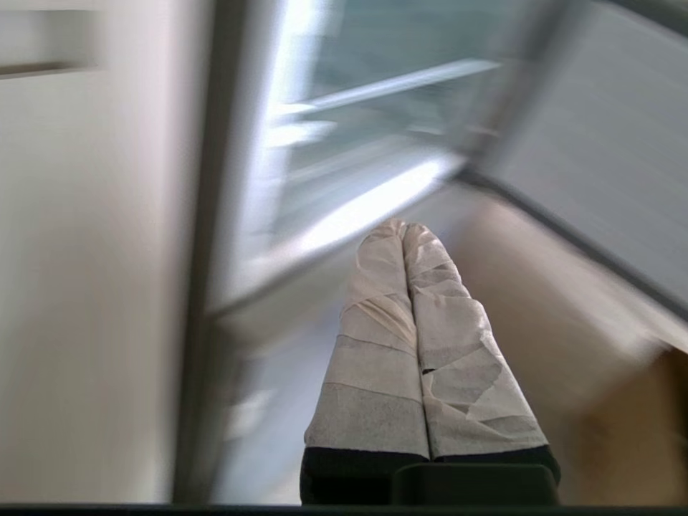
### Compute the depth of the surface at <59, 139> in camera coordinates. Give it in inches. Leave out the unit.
10.6

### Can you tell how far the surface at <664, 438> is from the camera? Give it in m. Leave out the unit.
1.184

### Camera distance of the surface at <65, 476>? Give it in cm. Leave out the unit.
48.4

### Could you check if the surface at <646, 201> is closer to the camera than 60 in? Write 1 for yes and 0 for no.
1

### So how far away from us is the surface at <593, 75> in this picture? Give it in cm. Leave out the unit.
67.5

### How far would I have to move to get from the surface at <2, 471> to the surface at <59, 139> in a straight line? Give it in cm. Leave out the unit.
30.8

